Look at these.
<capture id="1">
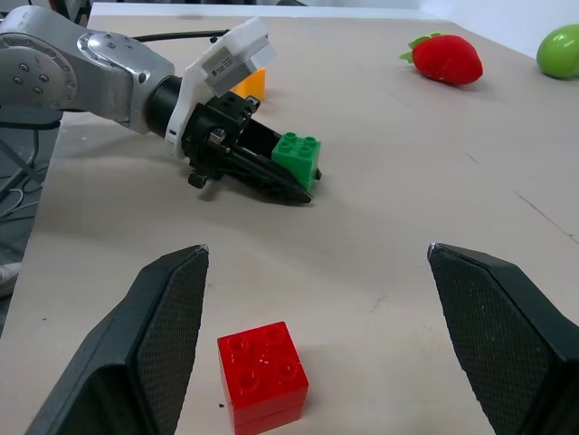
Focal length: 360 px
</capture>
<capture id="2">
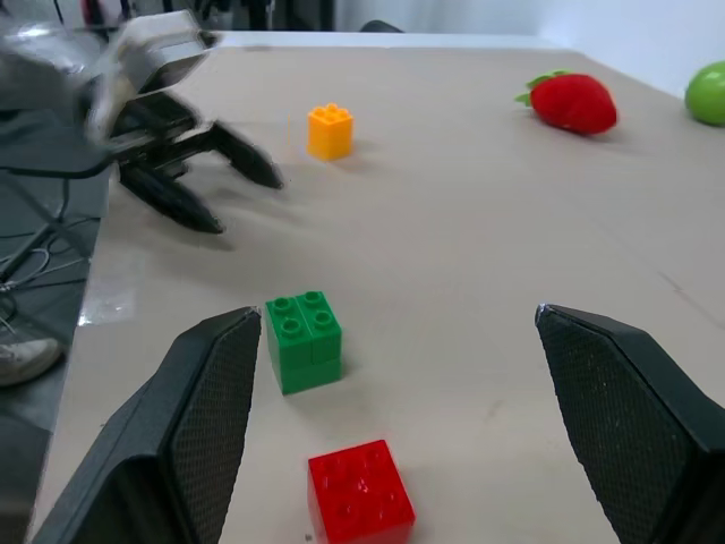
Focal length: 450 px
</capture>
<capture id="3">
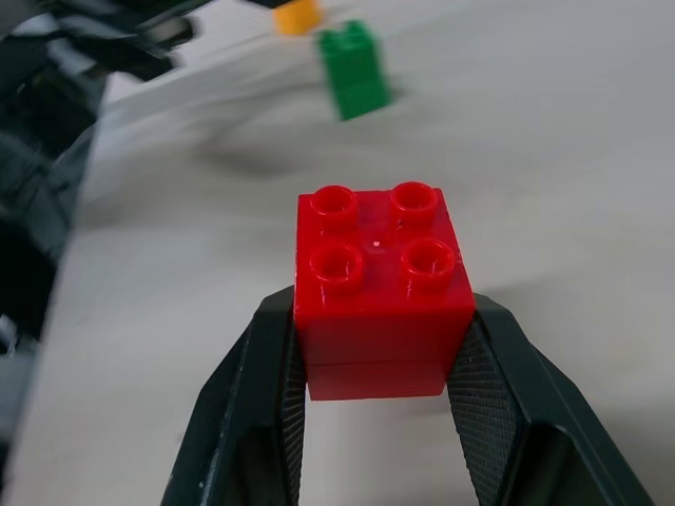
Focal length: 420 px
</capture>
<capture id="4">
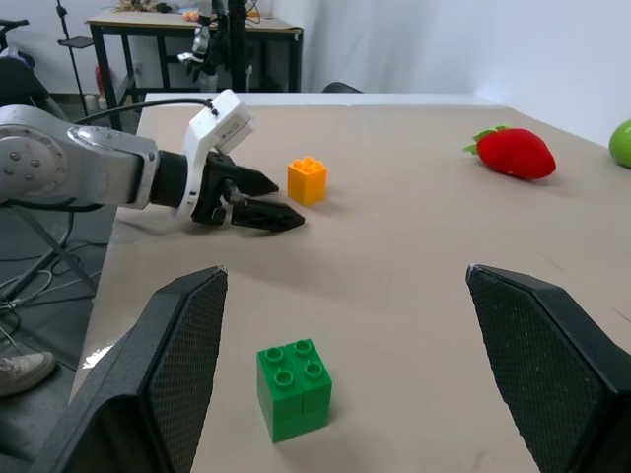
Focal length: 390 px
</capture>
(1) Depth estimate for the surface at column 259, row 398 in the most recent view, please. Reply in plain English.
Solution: 20.8cm.
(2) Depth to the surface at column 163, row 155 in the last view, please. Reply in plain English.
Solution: It's roughly 32.3cm from the lens.
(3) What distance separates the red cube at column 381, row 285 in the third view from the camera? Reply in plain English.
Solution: 7.3cm.
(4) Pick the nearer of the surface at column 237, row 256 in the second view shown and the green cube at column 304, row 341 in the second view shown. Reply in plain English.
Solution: The green cube at column 304, row 341 in the second view shown is closer.
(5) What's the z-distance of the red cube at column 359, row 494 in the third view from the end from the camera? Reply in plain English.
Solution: The red cube at column 359, row 494 in the third view from the end sits about 14.9cm away.
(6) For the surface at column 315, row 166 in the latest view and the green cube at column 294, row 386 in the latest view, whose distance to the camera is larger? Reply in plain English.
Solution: The surface at column 315, row 166 in the latest view is the farther one.
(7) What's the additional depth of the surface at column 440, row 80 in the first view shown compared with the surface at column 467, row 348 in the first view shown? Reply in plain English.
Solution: Roughly 41.9cm.
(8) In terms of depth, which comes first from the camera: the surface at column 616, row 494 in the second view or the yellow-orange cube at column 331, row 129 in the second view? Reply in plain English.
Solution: Should be the surface at column 616, row 494 in the second view.
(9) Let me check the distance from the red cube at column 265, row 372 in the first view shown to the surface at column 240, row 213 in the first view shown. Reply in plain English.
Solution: Best guess: 13.9cm.
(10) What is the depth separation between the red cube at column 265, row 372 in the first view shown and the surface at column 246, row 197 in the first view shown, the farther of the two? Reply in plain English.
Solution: 13.6cm more distance.
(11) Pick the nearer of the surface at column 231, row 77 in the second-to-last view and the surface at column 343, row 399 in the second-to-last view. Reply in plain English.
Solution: the surface at column 343, row 399 in the second-to-last view
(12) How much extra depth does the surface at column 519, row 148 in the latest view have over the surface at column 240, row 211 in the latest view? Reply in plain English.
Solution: It's 16.0cm deeper.
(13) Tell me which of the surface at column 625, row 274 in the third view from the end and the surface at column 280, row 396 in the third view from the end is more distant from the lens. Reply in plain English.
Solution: The surface at column 625, row 274 in the third view from the end sits farther back.
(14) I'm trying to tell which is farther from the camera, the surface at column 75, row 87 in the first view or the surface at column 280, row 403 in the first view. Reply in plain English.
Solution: That's the surface at column 75, row 87 in the first view.
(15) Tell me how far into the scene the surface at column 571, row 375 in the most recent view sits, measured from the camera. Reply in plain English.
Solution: Roughly 6.4cm from the viewpoint.
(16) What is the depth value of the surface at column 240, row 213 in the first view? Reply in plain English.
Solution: 25.9cm, roughly.
